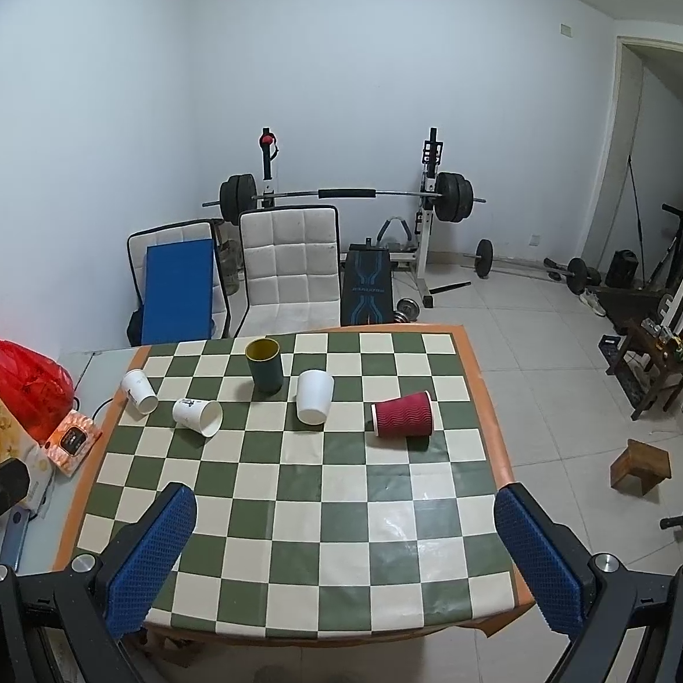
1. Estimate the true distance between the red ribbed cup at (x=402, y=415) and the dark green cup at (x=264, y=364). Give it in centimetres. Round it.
28
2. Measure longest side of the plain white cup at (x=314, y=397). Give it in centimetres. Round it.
11
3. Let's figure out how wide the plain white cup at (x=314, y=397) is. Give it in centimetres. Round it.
7
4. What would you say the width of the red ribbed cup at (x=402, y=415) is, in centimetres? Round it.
7
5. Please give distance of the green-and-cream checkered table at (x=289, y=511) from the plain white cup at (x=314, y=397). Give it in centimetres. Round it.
21
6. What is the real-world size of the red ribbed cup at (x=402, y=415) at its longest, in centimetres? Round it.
11
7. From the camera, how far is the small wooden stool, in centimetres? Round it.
116
